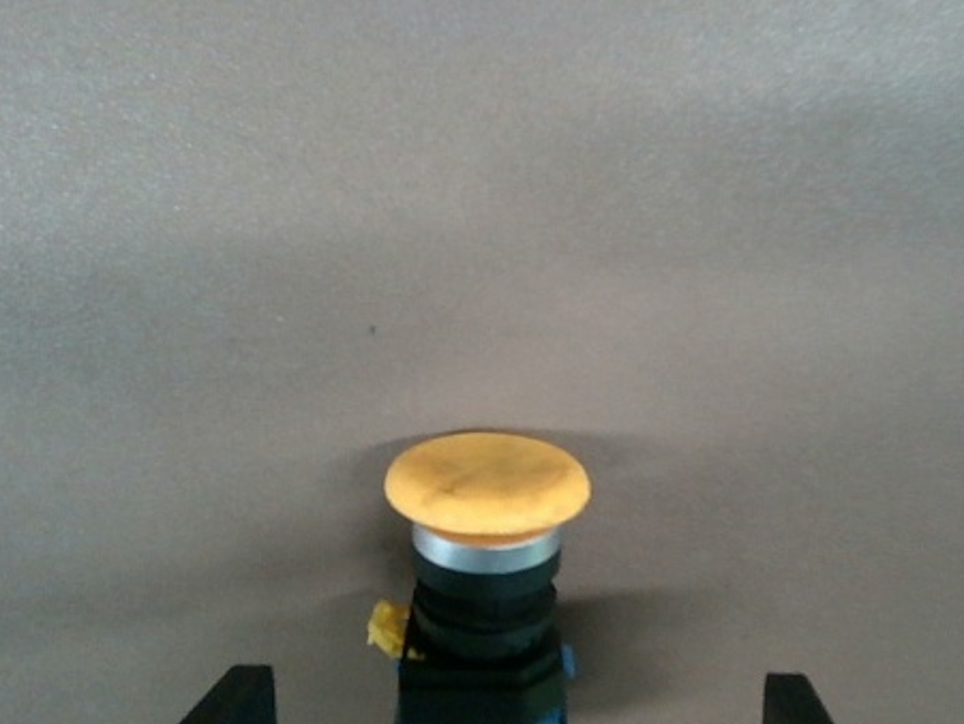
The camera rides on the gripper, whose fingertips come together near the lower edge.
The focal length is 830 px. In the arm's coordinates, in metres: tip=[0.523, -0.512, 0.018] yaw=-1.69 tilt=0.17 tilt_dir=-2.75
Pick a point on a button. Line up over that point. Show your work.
Button: pixel (485, 622)
Going straight down, the gripper lands at: (520, 719)
Gap right in the image ≈ -0.006 m
Gap up in the image ≈ 0.023 m
Image right, in the arm's axes = (cos(yaw), sin(yaw)) = (cos(-1.69), sin(-1.69)) = (-0.119, -0.993)
Image up, in the arm's axes = (-sin(yaw), cos(yaw)) = (0.993, -0.119)
Move = gap right × image right + gap up × image up = -0.006 × (-0.119, -0.993) + 0.023 × (0.993, -0.119) = (0.024, 0.003) m
Goal = tip + move = (0.523, -0.512) + (0.024, 0.003) = (0.547, -0.509) m
Length of the move = √(0.024² + 0.003²) = 0.024 m
Lined up before the move (within 0.02 m)? 0.024 ≥ 0.02, so no
